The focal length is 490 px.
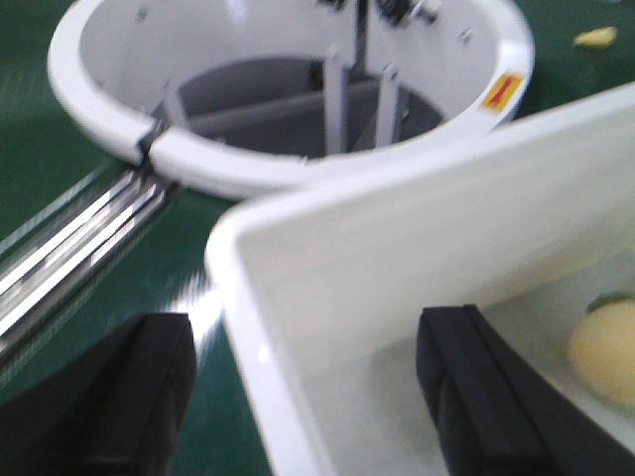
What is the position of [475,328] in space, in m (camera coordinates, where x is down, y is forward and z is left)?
(0.022, 0.097, -0.033)

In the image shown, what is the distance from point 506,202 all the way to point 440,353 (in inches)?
9.23

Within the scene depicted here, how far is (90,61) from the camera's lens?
69.9cm

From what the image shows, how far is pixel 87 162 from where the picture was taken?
626 mm

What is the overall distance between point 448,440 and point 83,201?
0.57 meters

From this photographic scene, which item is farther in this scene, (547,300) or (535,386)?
(547,300)

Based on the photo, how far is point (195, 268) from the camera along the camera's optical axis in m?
0.51

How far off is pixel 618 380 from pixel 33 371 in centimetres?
47.0

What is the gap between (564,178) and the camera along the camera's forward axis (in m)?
0.31

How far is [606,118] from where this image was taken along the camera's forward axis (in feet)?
0.92

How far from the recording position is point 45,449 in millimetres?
65

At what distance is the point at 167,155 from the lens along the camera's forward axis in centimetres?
54.5

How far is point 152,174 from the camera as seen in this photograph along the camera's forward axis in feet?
1.91

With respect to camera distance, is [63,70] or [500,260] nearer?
[500,260]

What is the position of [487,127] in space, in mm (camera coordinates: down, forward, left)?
(-97, 536, -197)

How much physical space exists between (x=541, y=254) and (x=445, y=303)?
0.09 meters

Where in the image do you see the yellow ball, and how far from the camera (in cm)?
[603, 352], 36.2 cm

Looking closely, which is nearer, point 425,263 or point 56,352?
point 425,263
